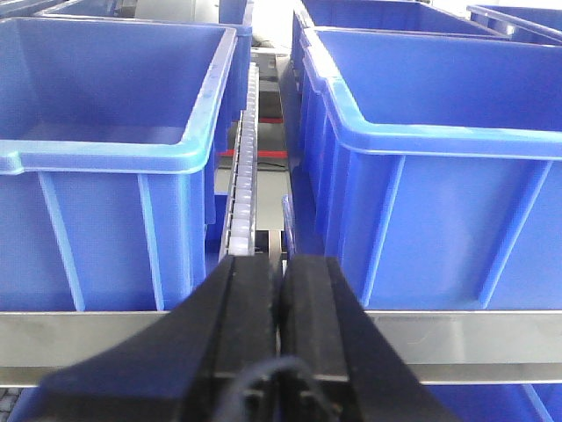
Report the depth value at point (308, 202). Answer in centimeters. 50.7 cm
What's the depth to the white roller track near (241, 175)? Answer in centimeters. 60.2 cm
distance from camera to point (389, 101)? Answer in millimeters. 660 mm
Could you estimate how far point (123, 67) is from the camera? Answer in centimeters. 66.0 cm
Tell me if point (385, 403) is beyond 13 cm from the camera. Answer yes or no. no
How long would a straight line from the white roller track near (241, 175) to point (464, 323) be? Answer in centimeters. 33.2 cm
